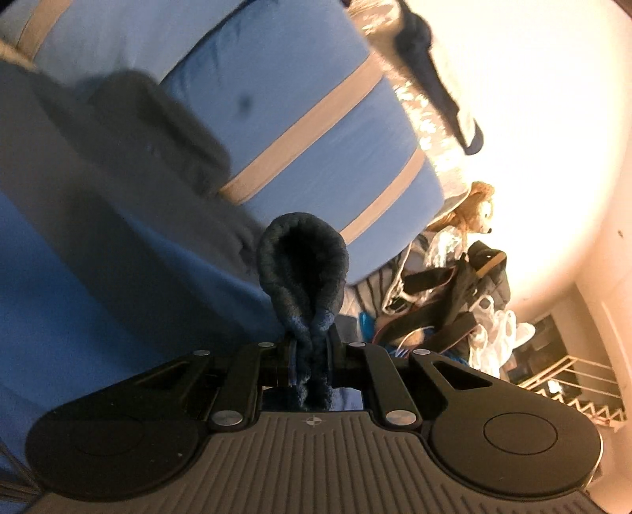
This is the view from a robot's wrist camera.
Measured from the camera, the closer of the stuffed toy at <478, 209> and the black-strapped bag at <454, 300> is the black-strapped bag.
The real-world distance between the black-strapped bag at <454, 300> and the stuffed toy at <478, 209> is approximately 37.4 cm.
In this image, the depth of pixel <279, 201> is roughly 41.8 cm.
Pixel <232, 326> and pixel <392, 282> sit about 43.2 cm from each other.
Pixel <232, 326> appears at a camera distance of 28.8 cm.
